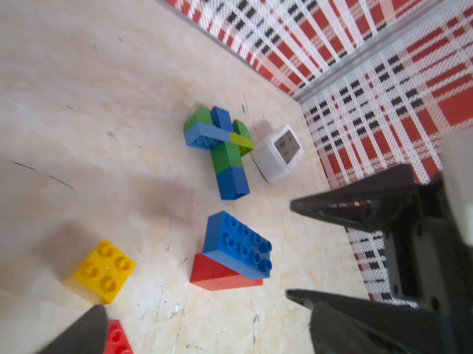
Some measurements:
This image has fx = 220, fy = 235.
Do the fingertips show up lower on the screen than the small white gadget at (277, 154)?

Yes.

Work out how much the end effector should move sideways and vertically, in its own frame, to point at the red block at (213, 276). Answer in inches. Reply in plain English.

The alignment correction needed for the red block at (213, 276) in the end effector's frame is 0.2 in to the right and 3.5 in down.

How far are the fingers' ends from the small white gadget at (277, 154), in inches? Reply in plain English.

The straight-line distance between the gripper tips and the small white gadget at (277, 154) is 14.0 in.

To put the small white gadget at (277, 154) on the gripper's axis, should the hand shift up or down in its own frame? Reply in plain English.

In the tool frame, the vertical direction toward the small white gadget at (277, 154) is down.

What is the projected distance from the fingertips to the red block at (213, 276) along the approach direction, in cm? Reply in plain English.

In the gripper's forward direction, the gap from the tips to the red block at (213, 276) measures 10.4 cm.

